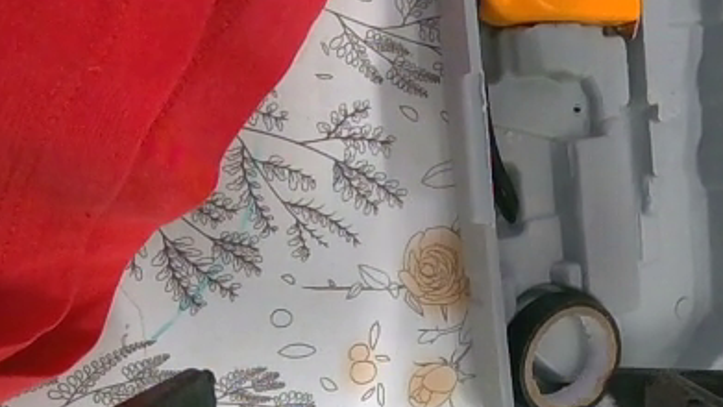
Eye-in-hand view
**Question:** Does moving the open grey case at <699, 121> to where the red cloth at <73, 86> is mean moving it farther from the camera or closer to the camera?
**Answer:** closer

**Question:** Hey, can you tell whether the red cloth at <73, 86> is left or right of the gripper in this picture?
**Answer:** left

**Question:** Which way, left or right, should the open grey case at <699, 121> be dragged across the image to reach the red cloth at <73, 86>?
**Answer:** left

